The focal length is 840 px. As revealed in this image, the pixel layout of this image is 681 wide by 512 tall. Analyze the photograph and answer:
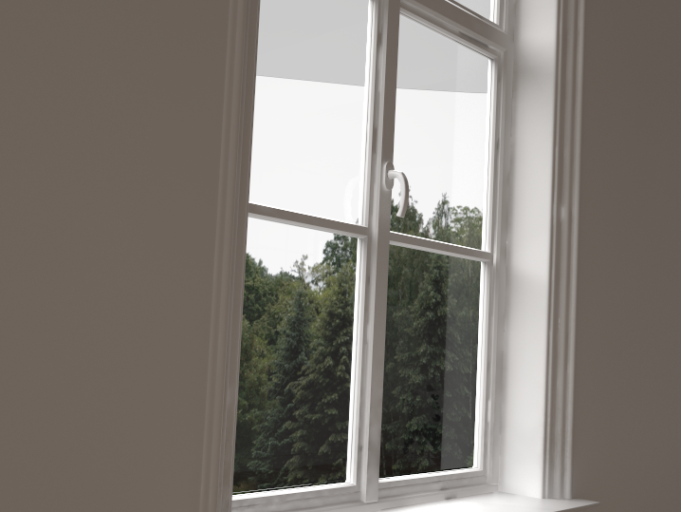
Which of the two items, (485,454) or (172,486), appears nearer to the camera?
(172,486)

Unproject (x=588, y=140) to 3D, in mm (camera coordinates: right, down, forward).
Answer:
(712, -332, 2410)

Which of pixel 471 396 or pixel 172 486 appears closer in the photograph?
pixel 172 486

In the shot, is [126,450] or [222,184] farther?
[222,184]

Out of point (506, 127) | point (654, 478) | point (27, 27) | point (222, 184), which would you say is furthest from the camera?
point (654, 478)

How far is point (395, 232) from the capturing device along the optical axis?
2091 millimetres

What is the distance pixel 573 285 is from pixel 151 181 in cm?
135

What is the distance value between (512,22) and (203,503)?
169 cm

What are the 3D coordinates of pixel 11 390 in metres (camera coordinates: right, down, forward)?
(-0.46, 0.19, 1.19)

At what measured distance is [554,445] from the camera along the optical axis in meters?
2.26

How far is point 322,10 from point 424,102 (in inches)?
15.7

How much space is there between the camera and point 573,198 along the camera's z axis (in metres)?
2.34

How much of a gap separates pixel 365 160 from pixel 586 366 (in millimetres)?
895

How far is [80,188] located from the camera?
50.5 inches

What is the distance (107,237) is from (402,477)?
3.57 ft

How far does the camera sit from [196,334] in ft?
4.65

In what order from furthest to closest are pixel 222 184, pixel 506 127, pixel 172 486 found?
pixel 506 127 → pixel 222 184 → pixel 172 486

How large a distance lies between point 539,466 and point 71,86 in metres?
1.57

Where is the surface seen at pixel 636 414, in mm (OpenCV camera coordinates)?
(923, 493, 2570)

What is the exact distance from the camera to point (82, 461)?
126cm

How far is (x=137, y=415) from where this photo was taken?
4.37 ft

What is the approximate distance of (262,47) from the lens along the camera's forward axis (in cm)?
183

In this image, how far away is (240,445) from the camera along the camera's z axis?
5.69ft
